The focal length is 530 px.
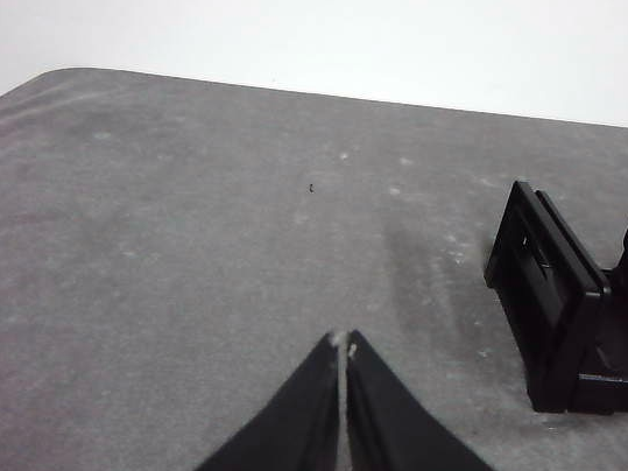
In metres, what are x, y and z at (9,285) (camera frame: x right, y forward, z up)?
(-0.182, 0.331, -0.030)

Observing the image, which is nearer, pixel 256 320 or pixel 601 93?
pixel 256 320

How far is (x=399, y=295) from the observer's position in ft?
1.15

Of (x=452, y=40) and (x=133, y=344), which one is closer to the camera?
(x=133, y=344)

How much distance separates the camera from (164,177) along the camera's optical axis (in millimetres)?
464

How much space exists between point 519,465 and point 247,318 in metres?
0.16

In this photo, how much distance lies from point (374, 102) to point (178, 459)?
555 mm

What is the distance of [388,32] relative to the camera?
65.7cm

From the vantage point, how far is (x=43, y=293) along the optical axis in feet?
1.07

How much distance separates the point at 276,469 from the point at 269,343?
0.764 feet

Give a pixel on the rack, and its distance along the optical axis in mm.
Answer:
(597, 308), 239 mm

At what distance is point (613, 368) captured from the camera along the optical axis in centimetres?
30.0

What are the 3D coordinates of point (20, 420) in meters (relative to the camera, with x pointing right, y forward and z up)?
(-0.134, 0.252, -0.084)

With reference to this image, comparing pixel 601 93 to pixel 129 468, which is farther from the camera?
pixel 601 93

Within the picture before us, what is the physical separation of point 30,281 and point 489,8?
574 millimetres

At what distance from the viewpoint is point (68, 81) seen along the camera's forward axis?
66.6 cm

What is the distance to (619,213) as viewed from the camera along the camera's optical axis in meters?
0.48

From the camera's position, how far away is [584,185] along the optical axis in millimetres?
522
